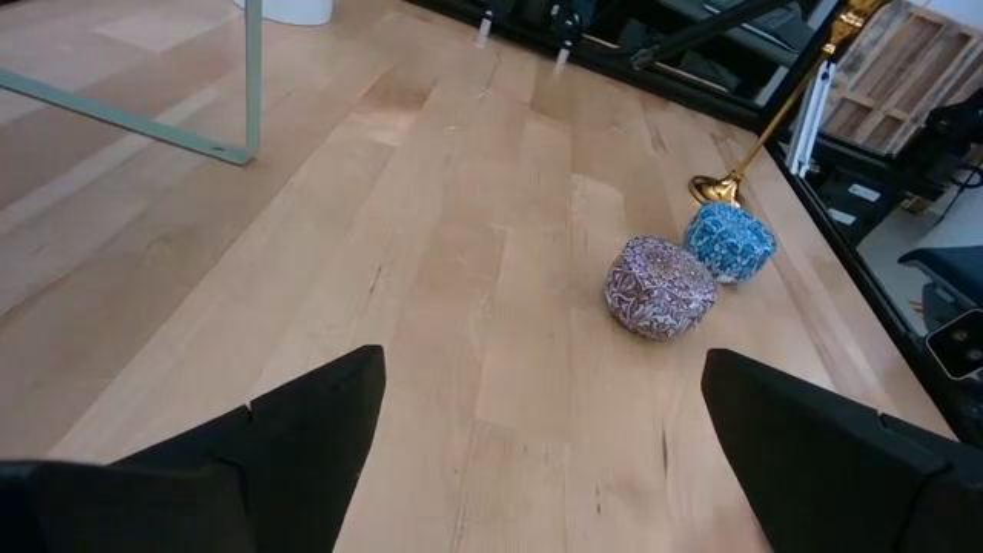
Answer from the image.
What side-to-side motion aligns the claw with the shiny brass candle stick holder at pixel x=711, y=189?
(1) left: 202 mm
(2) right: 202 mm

(2) right: 202 mm

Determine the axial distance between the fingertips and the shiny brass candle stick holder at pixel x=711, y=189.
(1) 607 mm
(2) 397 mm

(2) 397 mm

